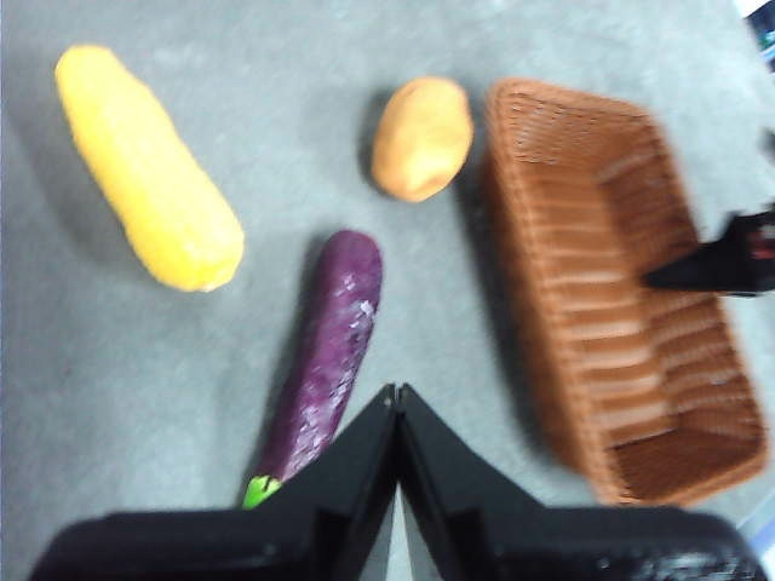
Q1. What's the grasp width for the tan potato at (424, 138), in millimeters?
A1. 57 mm

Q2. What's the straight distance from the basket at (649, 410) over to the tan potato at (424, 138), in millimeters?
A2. I get 260 mm.

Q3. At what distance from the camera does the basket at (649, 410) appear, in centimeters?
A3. About 40.8 cm.

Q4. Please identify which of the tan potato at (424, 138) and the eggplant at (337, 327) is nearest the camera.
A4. Going with the eggplant.

